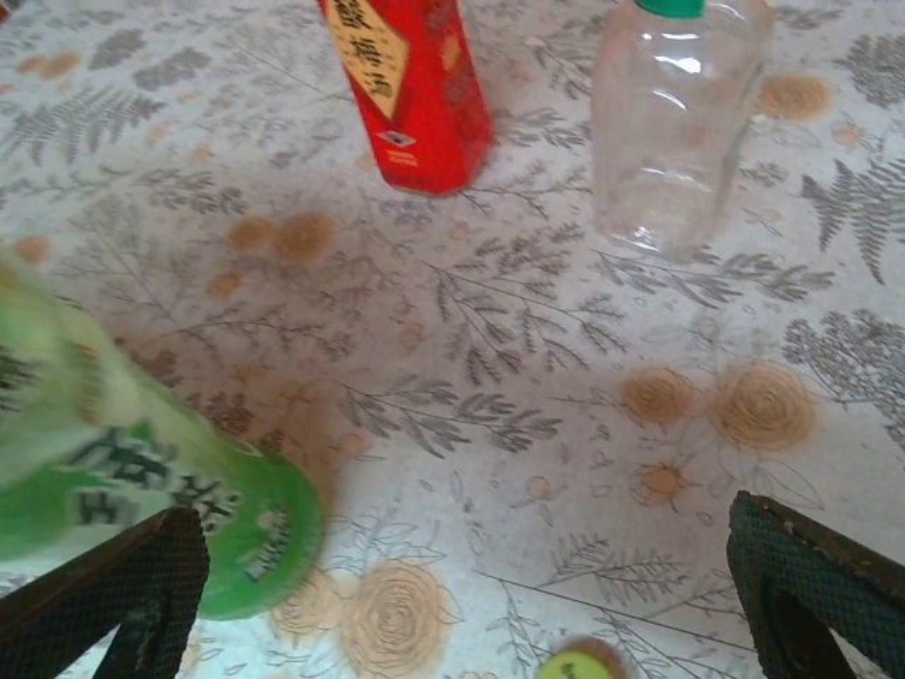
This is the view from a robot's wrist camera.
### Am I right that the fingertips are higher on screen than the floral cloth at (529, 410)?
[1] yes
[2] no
2

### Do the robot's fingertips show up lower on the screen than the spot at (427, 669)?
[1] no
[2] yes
1

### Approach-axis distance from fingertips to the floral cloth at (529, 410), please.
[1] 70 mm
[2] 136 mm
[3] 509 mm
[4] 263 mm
2

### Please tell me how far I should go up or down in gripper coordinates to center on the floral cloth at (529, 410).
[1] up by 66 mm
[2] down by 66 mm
2

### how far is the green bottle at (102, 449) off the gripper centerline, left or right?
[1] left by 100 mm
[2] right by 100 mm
1

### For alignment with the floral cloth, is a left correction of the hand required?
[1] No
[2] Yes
1

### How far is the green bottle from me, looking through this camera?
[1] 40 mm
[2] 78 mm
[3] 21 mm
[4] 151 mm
4

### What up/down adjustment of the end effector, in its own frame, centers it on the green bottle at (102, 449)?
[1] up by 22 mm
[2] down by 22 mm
2

